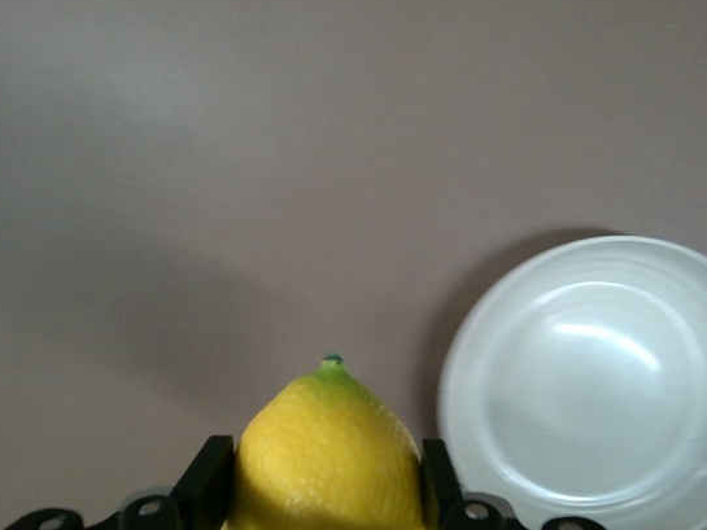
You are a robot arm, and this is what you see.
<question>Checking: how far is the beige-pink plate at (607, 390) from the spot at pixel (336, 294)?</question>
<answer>17.8 cm</answer>
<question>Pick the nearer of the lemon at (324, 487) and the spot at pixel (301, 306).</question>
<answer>the lemon at (324, 487)</answer>
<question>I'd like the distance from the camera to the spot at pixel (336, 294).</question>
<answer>30.8 cm</answer>
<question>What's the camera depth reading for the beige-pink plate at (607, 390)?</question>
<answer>30.5 cm</answer>
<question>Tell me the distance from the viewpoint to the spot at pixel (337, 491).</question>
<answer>12.8 cm</answer>
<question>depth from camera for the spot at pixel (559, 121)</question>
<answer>29.9 cm</answer>
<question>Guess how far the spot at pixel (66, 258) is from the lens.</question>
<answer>30.6 cm</answer>
